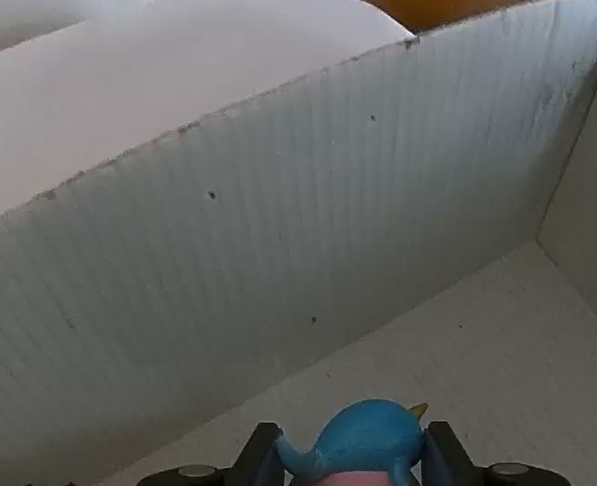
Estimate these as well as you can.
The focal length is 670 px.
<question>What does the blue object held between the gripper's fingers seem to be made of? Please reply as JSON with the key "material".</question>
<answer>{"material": "plastic or rubber"}</answer>
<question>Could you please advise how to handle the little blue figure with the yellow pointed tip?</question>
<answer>Grip it gently by its body.</answer>
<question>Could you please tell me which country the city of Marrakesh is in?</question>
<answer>Marrakesh is in Morocco.</answer>
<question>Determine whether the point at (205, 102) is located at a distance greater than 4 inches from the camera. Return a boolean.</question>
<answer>true</answer>
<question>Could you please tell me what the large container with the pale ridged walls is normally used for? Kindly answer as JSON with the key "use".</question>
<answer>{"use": "storing or carrying things"}</answer>
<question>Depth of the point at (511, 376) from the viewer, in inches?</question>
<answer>The distance between the lens and the point at (511, 376) is 8 inches.</answer>
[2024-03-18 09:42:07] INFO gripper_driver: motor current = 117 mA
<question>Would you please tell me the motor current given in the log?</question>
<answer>117 mA</answer>
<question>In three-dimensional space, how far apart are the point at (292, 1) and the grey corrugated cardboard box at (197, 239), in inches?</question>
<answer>The vector from the point at (292, 1) to the grey corrugated cardboard box at (197, 239) has a length of 9 inches.</answer>
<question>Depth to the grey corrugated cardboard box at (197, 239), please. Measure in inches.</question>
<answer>From the lens, the grey corrugated cardboard box at (197, 239) is about 5 inches away.</answer>
